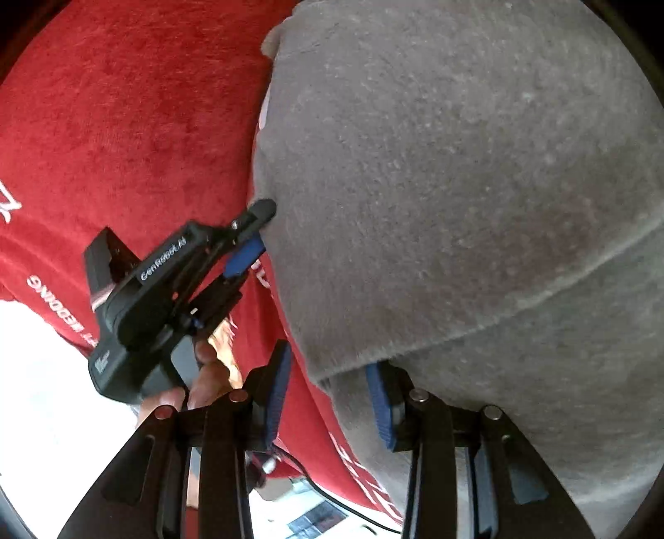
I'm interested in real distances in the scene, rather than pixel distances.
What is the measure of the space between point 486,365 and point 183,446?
101 millimetres

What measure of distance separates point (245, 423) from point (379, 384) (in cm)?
5.0

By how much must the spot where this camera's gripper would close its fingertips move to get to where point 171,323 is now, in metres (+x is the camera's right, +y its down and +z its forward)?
(-0.099, -0.010, 0.005)

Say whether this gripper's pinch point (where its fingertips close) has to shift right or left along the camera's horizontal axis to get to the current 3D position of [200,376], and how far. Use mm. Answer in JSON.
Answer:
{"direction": "left", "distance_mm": 81}

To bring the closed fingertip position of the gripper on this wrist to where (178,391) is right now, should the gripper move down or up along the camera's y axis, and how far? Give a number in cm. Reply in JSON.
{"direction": "down", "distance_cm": 2.7}

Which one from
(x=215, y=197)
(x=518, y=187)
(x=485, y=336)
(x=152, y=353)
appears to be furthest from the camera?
(x=215, y=197)

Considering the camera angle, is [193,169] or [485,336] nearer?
[485,336]

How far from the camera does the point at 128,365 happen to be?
10.6cm

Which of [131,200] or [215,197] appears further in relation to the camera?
[215,197]

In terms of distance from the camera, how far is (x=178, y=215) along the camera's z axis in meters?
0.26

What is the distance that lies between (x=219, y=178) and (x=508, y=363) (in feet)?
0.95

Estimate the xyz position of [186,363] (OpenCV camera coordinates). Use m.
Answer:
(-0.087, 0.051, 0.132)

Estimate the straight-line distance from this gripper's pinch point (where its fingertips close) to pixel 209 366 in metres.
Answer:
0.08

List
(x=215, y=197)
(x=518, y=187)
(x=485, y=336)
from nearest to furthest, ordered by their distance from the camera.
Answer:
(x=518, y=187), (x=485, y=336), (x=215, y=197)

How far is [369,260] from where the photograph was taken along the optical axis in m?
0.10

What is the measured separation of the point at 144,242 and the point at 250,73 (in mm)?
237

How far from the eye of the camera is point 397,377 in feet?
0.30

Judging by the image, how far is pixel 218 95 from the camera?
6.21 inches

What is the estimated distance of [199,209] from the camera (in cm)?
27.0

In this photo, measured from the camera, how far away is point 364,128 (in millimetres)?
89

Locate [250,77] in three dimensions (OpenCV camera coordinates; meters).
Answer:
(-0.068, -0.174, 0.160)

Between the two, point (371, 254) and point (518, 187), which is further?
point (371, 254)

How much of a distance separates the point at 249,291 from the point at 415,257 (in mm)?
338

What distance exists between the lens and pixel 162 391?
11.6 centimetres

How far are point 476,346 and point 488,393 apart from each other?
0.02 meters

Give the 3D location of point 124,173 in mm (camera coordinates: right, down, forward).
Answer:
(-193, -101, 167)

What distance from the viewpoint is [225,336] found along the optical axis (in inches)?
22.74
